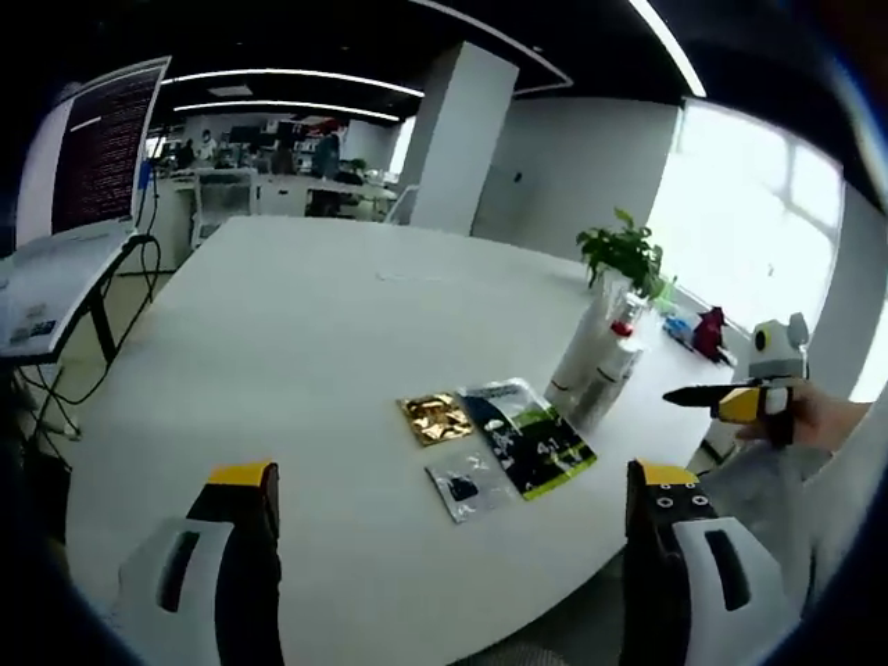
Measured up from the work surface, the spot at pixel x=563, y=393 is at 1.1 inches.
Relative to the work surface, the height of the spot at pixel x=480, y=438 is 0.0 inches.
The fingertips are 4.7 inches off the work surface.
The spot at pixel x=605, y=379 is 3.1 inches above the work surface.
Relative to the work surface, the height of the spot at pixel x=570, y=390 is 1.5 inches.
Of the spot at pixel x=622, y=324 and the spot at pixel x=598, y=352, the spot at pixel x=598, y=352 is lower.
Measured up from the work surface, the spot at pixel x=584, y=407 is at 1.3 inches.
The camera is 8.7 inches above the work surface.
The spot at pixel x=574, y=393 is 1.4 inches above the work surface.
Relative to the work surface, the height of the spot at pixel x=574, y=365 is 2.7 inches.
